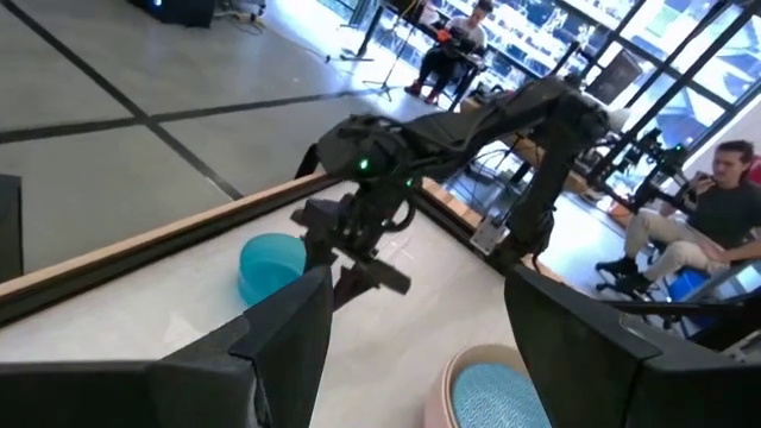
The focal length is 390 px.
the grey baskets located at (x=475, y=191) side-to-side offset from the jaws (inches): Not found
